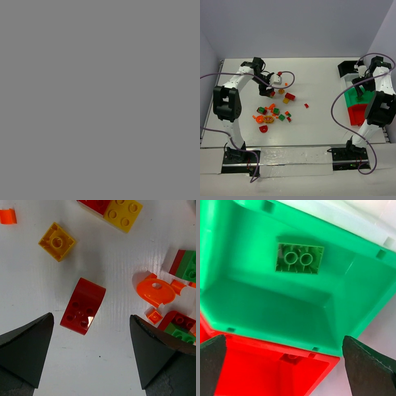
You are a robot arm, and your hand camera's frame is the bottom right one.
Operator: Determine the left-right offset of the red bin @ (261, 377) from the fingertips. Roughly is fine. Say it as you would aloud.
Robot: four centimetres left
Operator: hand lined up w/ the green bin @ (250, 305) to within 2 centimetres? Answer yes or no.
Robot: no
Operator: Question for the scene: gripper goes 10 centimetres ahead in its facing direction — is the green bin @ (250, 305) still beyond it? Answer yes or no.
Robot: no
